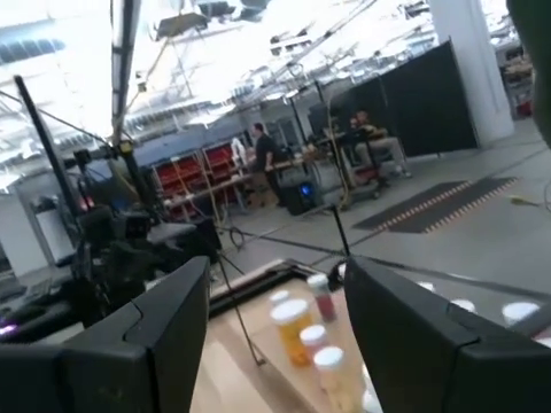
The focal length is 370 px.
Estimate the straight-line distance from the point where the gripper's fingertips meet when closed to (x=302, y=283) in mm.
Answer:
711

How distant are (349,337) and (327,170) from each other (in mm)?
5149

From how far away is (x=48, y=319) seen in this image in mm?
984

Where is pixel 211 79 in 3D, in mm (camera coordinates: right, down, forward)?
(-874, -1722, 4981)

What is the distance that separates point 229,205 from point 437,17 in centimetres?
375.0

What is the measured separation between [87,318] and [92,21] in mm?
3303

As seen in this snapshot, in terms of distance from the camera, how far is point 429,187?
5.08 metres

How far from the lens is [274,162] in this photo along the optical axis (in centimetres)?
533.2

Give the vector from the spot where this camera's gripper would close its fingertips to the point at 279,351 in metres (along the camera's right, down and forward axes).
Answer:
(0.003, 0.169, 0.372)

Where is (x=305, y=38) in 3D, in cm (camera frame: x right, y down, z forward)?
(41.7, -238.0, 530.1)

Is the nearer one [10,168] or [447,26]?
[10,168]

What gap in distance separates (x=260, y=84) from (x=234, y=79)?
36.9cm

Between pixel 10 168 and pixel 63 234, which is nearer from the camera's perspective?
pixel 63 234

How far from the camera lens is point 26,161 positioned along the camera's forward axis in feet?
12.95

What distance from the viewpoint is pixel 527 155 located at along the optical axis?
15.919ft

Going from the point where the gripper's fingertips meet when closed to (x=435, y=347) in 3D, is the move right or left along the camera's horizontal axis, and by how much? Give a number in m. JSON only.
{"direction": "right", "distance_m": 0.026}

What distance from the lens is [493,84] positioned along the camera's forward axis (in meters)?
5.09

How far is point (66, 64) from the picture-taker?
352.3 cm

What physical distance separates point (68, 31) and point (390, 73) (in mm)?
4271

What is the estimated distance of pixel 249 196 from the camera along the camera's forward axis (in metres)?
5.36

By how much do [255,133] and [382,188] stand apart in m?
2.16

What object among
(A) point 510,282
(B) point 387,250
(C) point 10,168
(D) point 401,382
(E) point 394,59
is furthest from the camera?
(E) point 394,59

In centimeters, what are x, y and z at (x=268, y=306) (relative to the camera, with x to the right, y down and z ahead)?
(-1.7, 20.2, 74.7)

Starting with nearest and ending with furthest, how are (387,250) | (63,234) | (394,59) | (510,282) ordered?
(63,234) → (510,282) → (387,250) → (394,59)

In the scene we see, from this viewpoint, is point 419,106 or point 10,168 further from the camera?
point 419,106

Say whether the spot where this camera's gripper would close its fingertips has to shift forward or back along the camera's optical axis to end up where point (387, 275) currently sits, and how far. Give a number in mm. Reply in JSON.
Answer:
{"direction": "back", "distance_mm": 19}

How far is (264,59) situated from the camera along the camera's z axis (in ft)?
17.11
